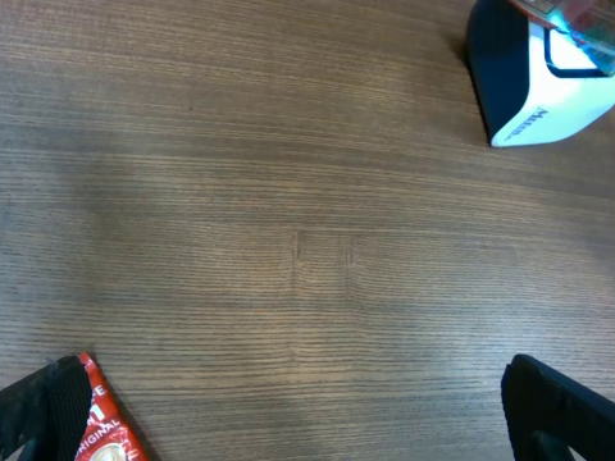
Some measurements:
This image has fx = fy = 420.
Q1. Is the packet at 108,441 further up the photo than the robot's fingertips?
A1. no

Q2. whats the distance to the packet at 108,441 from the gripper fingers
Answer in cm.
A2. 16.2

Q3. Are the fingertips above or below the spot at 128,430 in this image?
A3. above

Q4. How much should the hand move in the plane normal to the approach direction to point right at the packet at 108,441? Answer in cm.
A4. 9.5 to the left, 11.3 down

